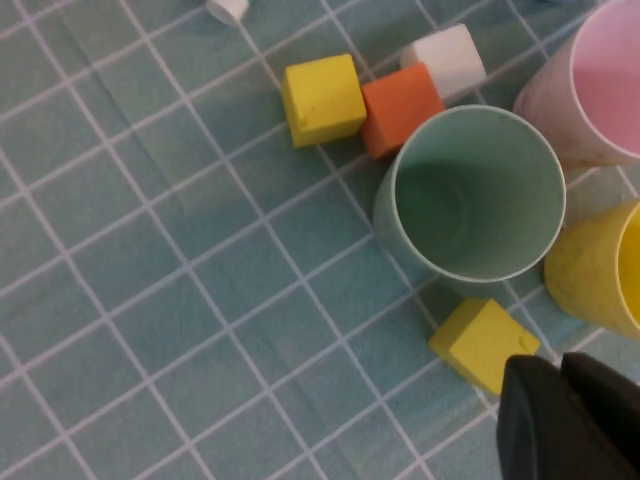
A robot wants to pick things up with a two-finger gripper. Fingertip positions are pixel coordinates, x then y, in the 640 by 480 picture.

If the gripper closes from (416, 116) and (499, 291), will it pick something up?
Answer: Yes

